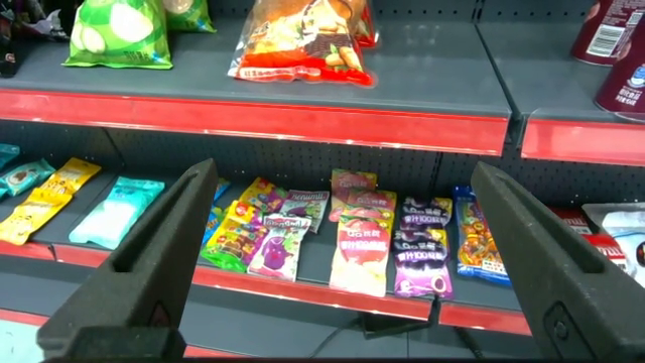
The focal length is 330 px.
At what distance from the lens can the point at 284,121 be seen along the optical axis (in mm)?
383

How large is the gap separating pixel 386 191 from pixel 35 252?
2.915 ft

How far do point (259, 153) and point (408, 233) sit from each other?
1.359 ft

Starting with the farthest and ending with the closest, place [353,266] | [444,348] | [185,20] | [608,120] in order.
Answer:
[444,348], [353,266], [185,20], [608,120]

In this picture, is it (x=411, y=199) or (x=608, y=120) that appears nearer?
(x=608, y=120)

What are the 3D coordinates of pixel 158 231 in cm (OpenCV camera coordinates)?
(-4.6, 1.2, 9.3)

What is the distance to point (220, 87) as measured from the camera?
40.8 cm

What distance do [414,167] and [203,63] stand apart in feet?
1.682

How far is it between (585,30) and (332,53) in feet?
1.066

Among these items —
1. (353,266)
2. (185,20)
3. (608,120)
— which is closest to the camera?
(608,120)

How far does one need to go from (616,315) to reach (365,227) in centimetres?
63.8

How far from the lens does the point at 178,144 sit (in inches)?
34.49

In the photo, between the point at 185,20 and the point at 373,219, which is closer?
the point at 185,20

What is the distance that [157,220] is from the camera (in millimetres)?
96

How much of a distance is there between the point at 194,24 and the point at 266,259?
17.74 inches

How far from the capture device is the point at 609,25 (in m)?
0.395

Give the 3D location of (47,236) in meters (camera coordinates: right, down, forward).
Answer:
(-0.687, 0.122, 0.819)

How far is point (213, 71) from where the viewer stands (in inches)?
17.66

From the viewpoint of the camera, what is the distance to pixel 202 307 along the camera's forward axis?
3.340 feet

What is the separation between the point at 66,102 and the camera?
17.19 inches

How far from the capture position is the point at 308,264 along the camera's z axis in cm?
68.4

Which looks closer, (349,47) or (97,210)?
(349,47)

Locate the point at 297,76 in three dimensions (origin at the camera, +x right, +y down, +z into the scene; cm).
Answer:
(-3.2, -13.9, 41.3)
